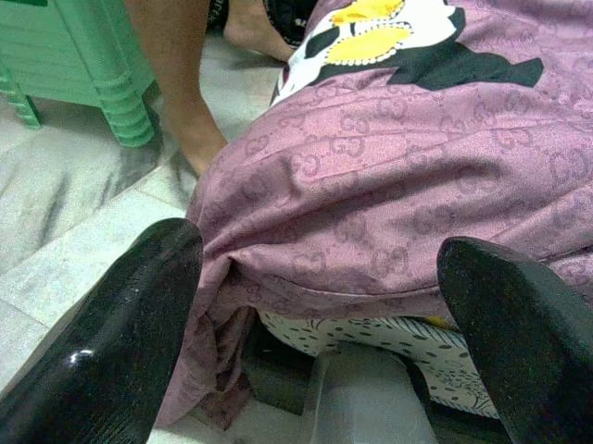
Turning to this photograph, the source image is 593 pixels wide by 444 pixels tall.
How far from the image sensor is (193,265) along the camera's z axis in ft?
0.315

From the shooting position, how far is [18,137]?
86.2cm

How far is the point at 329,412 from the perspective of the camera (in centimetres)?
22.8

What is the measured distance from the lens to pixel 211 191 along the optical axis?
201mm

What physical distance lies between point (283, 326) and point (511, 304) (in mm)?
244

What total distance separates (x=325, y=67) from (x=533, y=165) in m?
0.173

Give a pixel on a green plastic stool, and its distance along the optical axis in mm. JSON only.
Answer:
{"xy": [75, 75], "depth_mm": 731}

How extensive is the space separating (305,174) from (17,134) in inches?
38.47

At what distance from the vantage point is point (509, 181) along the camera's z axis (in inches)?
5.60

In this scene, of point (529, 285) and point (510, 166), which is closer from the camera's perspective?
point (529, 285)

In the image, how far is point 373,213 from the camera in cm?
15.1

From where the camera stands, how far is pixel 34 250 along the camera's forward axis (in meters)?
0.674

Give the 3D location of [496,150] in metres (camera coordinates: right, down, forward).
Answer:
(0.078, -0.028, 0.147)

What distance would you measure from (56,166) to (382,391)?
2.760 ft

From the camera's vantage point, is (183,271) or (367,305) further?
(367,305)

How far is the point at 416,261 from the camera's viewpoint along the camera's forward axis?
146mm

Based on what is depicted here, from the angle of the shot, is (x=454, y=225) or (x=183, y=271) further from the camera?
(x=454, y=225)

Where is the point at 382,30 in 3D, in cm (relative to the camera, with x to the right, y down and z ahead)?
(6.6, -15.0, 29.5)
